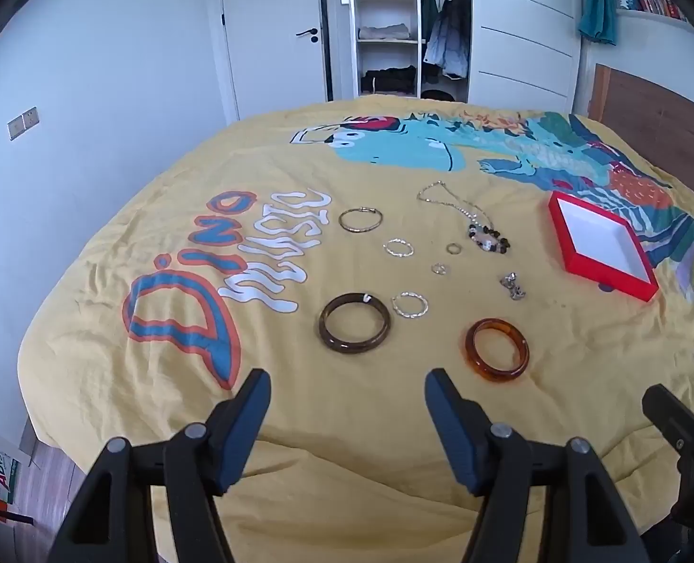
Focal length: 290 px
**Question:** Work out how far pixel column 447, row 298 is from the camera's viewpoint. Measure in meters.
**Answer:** The depth is 0.329 m.

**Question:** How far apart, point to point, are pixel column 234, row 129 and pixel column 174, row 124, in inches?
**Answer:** Estimated: 37.1 in.

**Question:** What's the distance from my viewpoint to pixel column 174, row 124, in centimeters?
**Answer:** Roughly 149.2 cm from the viewpoint.

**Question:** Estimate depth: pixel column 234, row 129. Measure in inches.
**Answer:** 40.1 in from the camera.

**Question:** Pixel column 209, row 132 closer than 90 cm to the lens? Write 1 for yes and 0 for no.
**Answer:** 0

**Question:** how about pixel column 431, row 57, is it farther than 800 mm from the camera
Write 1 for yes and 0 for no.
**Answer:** 1

